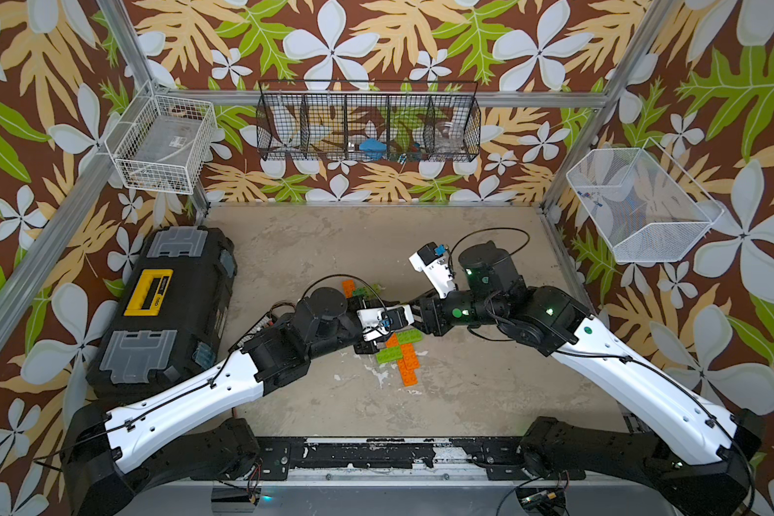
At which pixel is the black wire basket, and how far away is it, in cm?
(419, 121), 98.8 cm
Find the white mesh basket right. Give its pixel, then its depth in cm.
(630, 195), 89.4 cm
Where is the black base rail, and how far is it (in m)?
(502, 458), 0.755 m
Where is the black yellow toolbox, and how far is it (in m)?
(166, 331), 0.751 m
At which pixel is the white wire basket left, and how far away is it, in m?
(160, 144), 0.867 m
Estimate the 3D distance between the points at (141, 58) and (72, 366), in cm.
70.6
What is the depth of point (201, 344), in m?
0.780
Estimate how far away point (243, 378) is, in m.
0.488
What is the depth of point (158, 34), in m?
0.844
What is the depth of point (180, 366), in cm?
71.4
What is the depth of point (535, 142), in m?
1.086
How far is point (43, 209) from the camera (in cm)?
62.8
